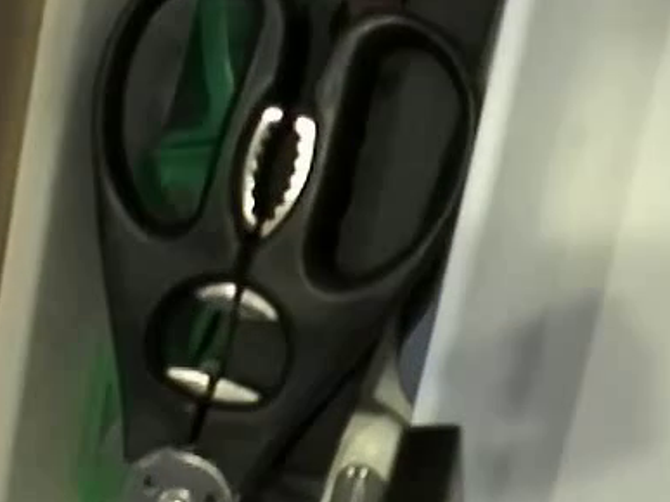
| point column 357, row 326 z distance from camera | 28.1 centimetres |
| point column 324, row 82 distance to camera | 28.1 centimetres |
| point column 523, row 158 distance from lens | 26.8 centimetres |
| camera depth of point column 333, row 26 | 29.2 centimetres |
| point column 594, row 490 distance from viewpoint | 29.5 centimetres |
